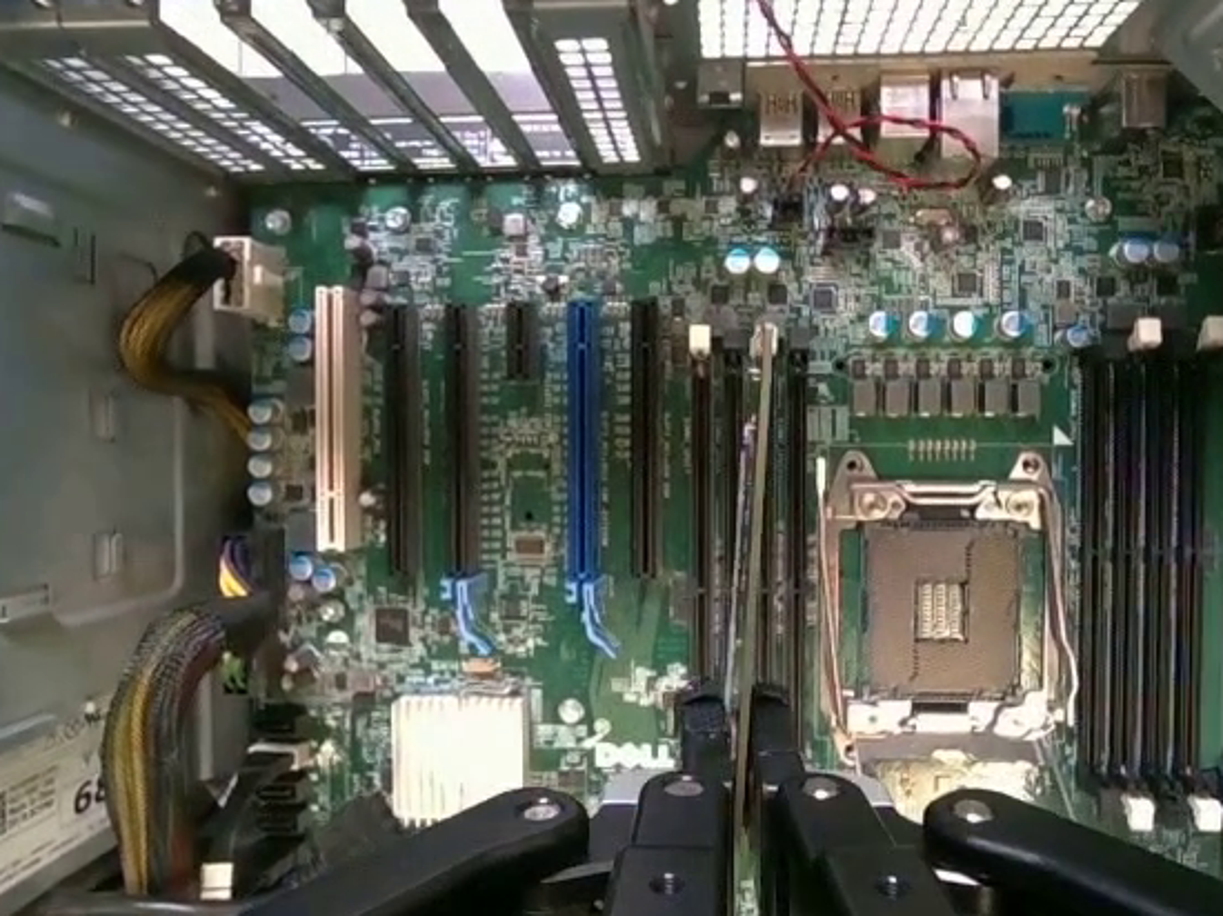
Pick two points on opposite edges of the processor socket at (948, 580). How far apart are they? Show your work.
Physical span: about 8.2 cm
Edge pixels: (948, 481), (948, 734)
Span in pixels = 734 - 481 = 253 px
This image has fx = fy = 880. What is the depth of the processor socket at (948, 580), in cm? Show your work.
Depth = focal length * physical span / span in pixels = 880 * 8.2 / 253 = 28.5 cm
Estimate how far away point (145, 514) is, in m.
0.256
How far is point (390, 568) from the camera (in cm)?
28.5
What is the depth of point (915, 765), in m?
0.284
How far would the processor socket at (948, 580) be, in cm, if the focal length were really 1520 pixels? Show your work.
Depth = focal length * physical span / span in pixels = 1520 * 8.2 / 253 = 49.3 cm
